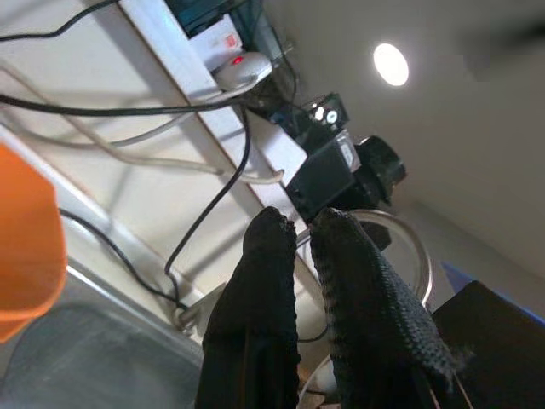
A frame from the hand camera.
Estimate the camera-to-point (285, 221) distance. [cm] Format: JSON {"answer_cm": 9.8}
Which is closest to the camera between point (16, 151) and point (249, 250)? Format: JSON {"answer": "point (249, 250)"}
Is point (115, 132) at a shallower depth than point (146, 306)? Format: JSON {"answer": true}
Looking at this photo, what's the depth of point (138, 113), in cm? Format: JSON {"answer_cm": 30.5}
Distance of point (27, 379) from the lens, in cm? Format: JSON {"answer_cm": 33.8}
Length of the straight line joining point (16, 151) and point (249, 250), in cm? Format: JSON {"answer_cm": 37.2}
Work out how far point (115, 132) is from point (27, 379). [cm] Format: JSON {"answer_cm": 26.5}
